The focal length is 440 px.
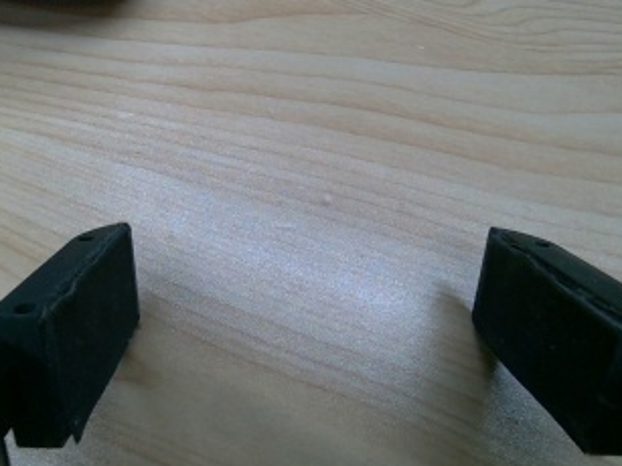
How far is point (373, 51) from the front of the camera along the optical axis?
146 millimetres

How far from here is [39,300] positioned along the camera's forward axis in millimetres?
59

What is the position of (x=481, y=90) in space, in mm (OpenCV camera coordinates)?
(52, -44, 141)

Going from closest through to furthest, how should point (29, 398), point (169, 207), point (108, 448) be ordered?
point (29, 398)
point (108, 448)
point (169, 207)

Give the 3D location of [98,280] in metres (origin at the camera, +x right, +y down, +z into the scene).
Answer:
(-0.036, 0.008, 0.071)

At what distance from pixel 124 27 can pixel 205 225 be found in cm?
8.3

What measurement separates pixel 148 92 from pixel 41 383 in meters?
0.10

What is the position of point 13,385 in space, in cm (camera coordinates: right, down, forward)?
(-4.2, 2.1, 5.7)

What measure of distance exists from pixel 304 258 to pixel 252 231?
0.049ft

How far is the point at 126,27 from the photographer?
0.469ft

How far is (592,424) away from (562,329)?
0.01 m

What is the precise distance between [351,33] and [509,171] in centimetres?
6.8

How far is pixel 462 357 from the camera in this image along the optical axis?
0.10 meters

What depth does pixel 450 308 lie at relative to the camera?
106 mm

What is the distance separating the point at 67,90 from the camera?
12.8 cm

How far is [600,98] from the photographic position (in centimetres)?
14.3

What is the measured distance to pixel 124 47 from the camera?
138 mm

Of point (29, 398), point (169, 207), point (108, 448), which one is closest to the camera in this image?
point (29, 398)

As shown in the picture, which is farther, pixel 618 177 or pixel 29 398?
pixel 618 177

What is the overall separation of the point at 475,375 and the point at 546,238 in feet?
0.14

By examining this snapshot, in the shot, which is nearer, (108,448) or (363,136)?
(108,448)

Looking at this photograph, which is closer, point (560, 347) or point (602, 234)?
point (560, 347)

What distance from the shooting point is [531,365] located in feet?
0.26
